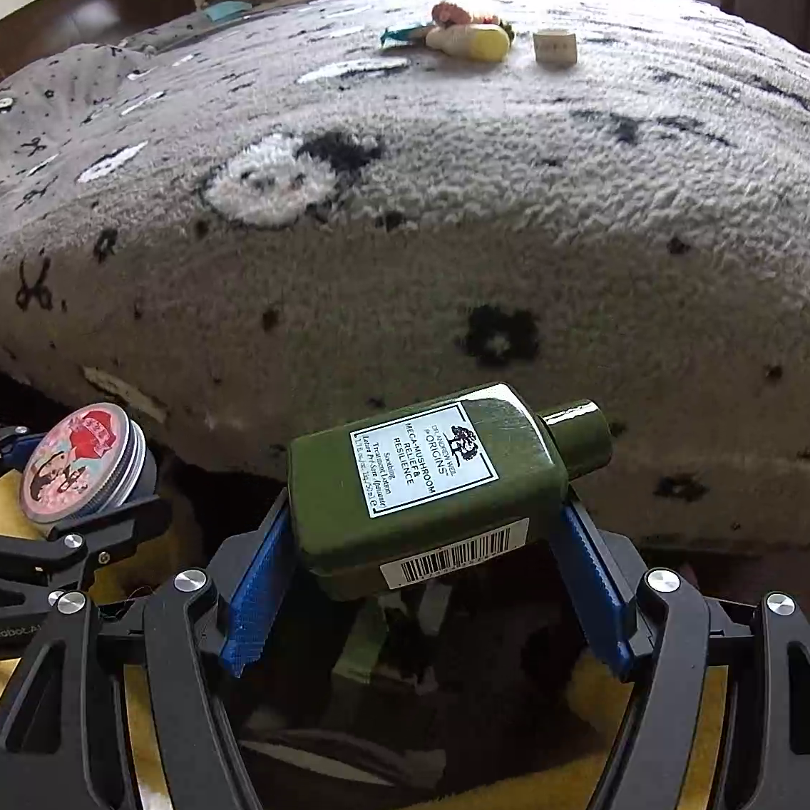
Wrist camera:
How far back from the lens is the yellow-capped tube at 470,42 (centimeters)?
Roughly 26.0cm
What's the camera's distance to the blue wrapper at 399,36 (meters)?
Roughly 0.307m
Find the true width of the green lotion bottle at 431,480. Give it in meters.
Roughly 0.042m
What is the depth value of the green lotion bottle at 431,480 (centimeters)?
Roughly 9.6cm
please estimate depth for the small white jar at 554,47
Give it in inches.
Roughly 9.6in
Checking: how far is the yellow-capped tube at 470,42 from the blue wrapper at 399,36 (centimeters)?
Roughly 9.2cm
